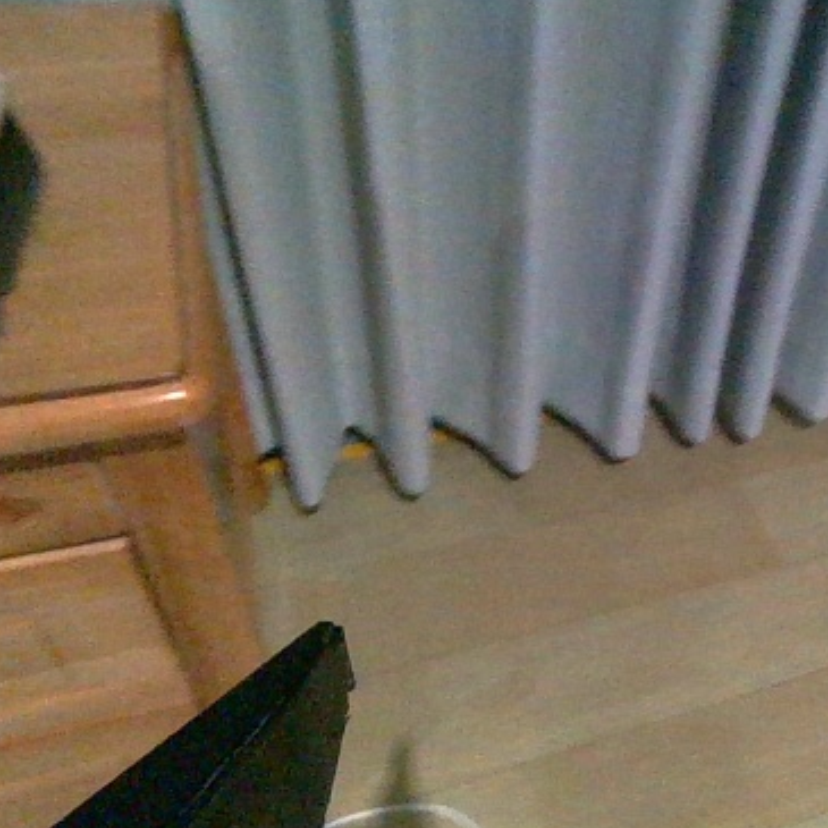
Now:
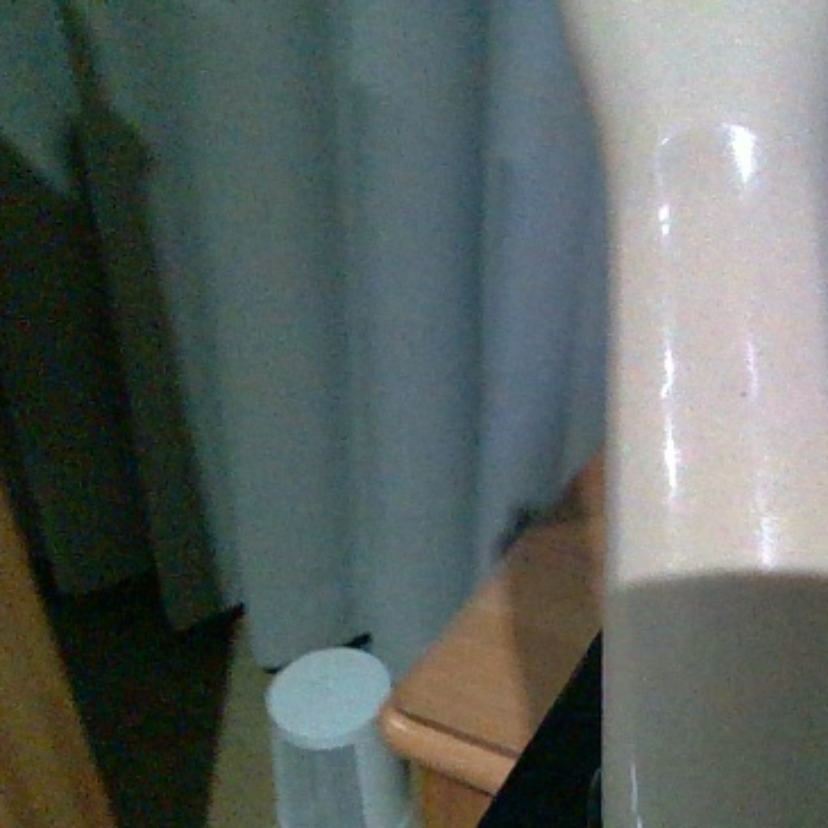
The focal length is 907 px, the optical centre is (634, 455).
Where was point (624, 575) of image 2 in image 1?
moved
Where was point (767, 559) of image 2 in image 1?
out of view
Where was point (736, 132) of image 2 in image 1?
out of view
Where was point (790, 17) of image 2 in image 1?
out of view
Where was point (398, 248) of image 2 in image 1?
out of view
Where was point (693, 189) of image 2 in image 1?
out of view
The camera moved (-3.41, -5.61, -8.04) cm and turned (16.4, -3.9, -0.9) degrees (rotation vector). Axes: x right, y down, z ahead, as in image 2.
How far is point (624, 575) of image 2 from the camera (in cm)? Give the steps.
Match in image 1: it moved, so can't triangulate
Estimated depth ≈ 7.7 cm
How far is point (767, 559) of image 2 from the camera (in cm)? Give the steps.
Match in image 1: out of view, so can't triangulate
Estimated depth ≈ 7.3 cm
